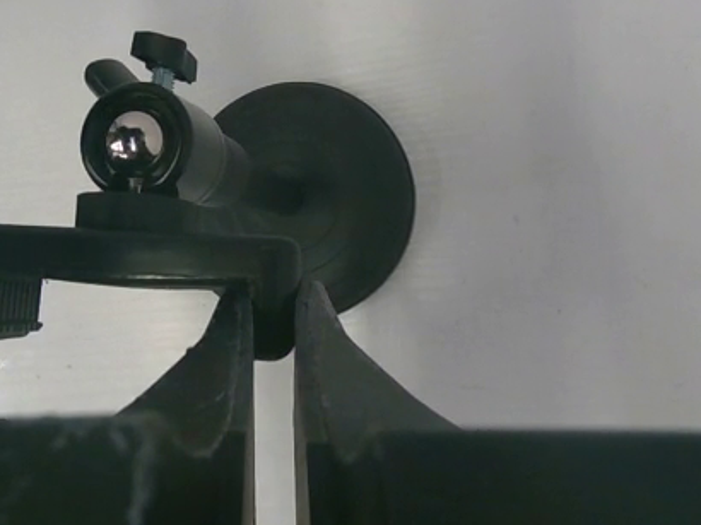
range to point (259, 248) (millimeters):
134
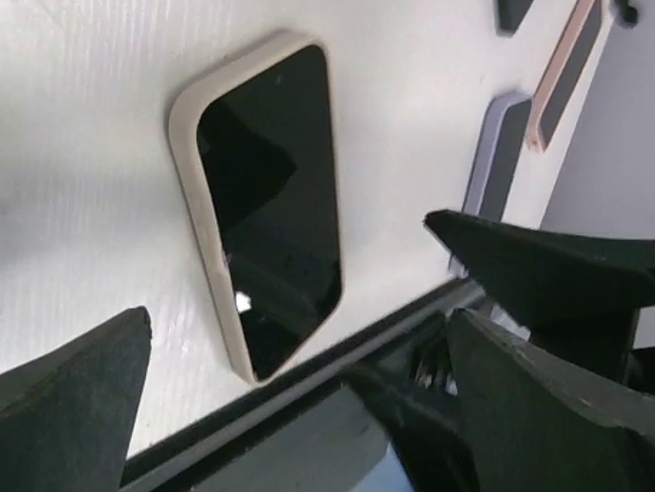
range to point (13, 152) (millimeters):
138
